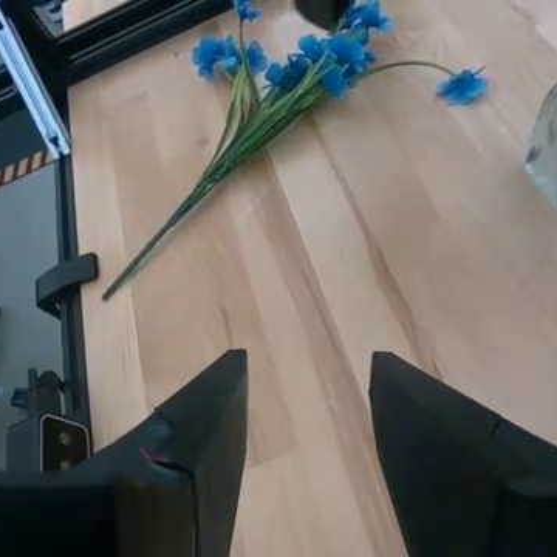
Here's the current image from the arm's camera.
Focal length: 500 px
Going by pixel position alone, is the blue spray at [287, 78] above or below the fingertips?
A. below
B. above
B
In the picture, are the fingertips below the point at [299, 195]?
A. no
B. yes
B
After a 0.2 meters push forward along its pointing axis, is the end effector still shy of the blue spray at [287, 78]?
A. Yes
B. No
A
